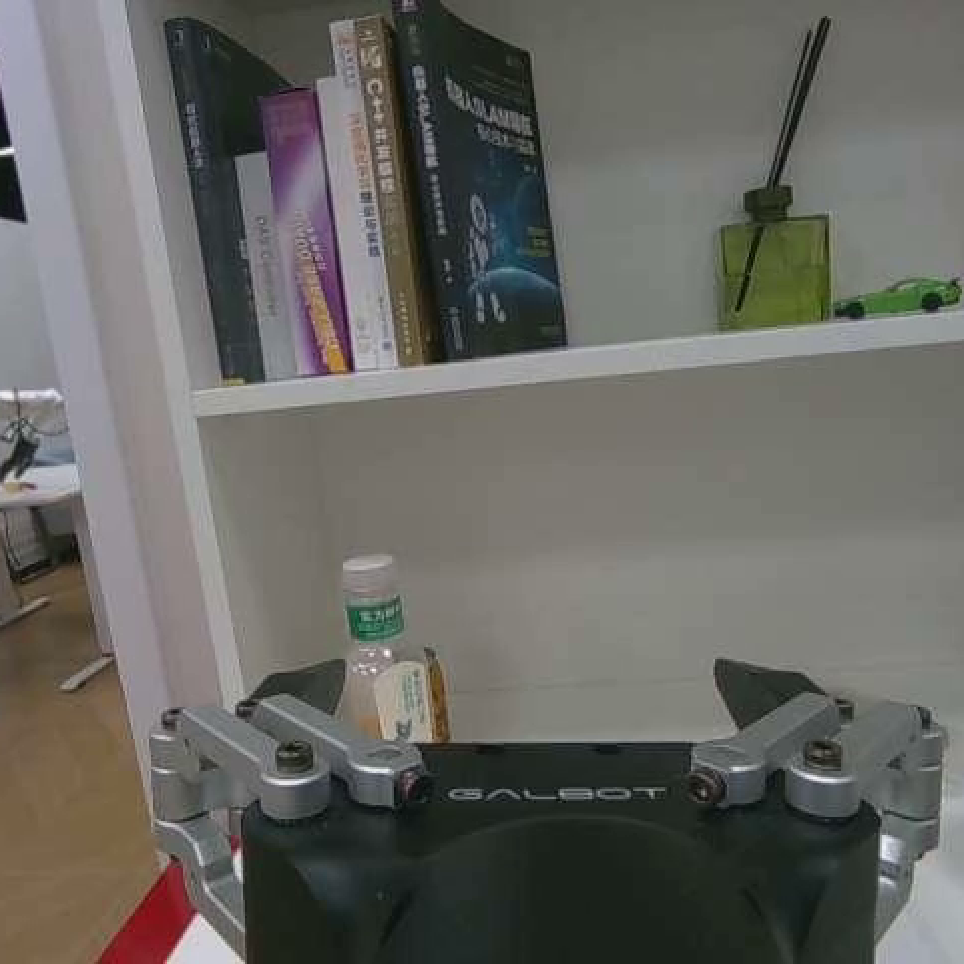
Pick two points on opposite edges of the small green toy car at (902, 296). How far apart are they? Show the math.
True size ≈ 8.2 cm
Edge pixels: (839, 302), (961, 291)
Apparent size = √((961 - 839)² + (302 - 291)²) = 122 px
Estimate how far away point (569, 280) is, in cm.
71.8
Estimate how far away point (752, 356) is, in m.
0.471
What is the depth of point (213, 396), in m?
0.536
